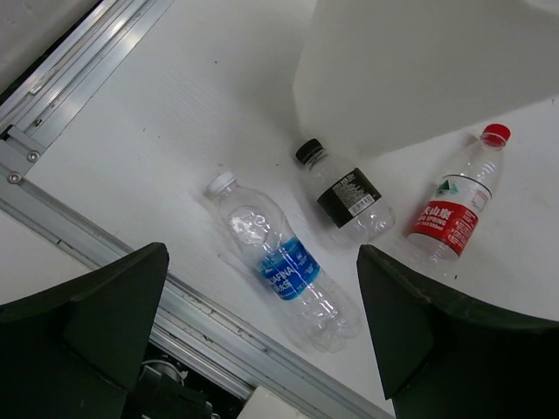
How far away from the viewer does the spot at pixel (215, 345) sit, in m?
0.389
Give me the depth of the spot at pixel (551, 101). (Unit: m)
0.519
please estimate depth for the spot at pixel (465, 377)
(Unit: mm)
67
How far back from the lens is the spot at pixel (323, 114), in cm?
42.7
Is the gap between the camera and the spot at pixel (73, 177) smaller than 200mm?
no
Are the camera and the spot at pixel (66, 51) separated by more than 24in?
no
